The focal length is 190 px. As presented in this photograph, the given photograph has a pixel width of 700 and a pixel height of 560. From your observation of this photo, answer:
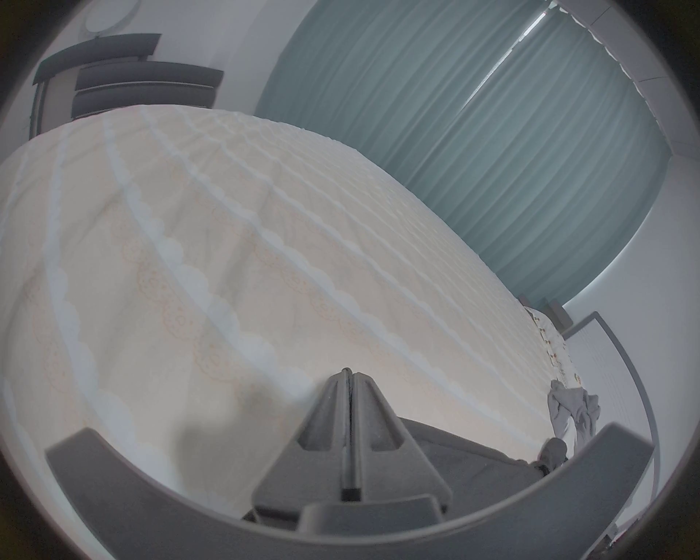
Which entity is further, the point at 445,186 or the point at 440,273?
the point at 445,186

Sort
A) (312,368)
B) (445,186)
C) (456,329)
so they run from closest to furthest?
(312,368), (456,329), (445,186)

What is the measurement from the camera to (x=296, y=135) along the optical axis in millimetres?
472

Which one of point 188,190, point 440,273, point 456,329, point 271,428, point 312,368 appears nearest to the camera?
point 271,428

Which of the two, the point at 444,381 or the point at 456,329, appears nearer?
the point at 444,381

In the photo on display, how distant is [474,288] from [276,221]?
0.453m

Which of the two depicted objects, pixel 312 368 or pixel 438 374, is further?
pixel 438 374

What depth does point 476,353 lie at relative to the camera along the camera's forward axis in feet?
0.734

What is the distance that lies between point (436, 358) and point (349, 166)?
55.3cm

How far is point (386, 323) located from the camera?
16.5 cm

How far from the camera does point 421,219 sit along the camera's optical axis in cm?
56.6

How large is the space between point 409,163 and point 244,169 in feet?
4.273

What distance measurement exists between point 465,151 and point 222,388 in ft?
4.974

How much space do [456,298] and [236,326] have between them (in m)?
0.325

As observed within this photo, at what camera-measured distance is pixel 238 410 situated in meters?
0.071

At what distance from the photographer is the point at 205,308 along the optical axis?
90mm

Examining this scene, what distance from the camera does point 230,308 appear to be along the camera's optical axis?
0.100 meters

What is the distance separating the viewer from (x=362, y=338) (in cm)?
14.0

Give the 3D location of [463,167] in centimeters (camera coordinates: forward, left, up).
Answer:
(102.6, -76.7, 75.0)

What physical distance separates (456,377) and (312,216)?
23.8 centimetres

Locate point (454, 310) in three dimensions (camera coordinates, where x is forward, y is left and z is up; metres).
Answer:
(0.263, -0.161, -0.046)

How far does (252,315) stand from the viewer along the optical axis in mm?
105

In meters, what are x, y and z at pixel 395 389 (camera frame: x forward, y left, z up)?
(0.125, -0.035, -0.081)
